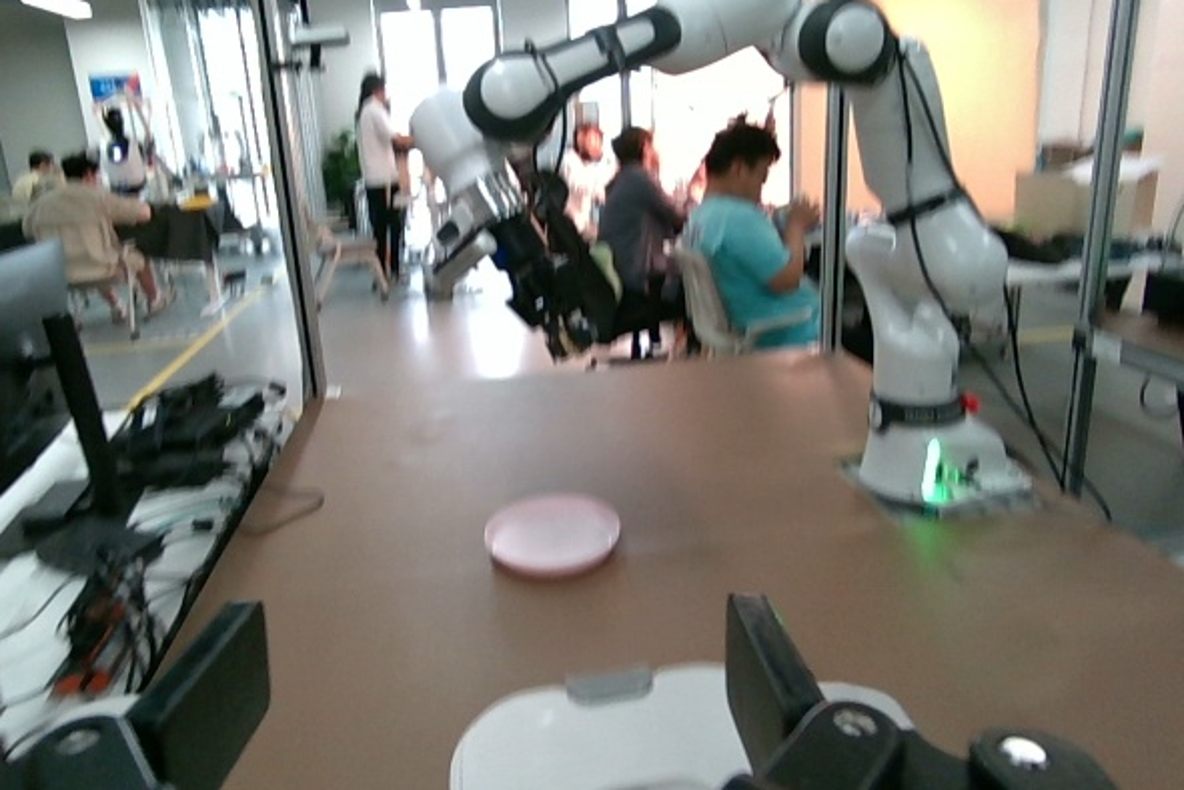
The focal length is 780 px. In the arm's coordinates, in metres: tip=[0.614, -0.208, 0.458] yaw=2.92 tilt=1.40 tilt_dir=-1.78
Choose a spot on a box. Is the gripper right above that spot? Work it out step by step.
Box: at (624, 740)
Going straight down, the gripper lands: below the picture
Offset right in the picture ≈ 0.038 m
Offset up in the picture ≈ 0.285 m
Picture right, in the arm's axes = (cos(yaw), sin(yaw)) = (cos(2.92), sin(2.92)) = (-0.976, 0.220)
Picture up, in the arm's axes = (-sin(yaw), cos(yaw)) = (-0.220, -0.976)
Move = offset right * picture right + offset up * picture up = 0.038 * (-0.976, 0.220) + 0.285 * (-0.220, -0.976) = (-0.100, -0.270) m
Target = tip + move = (0.614, -0.208) + (-0.100, -0.270) = (0.514, -0.478) m
Length of the move = sqrt((-0.100)^2 + (-0.270)^2) = 0.288 m
Lined up (within 0.02 m)? 0.288 >= 0.02, so no
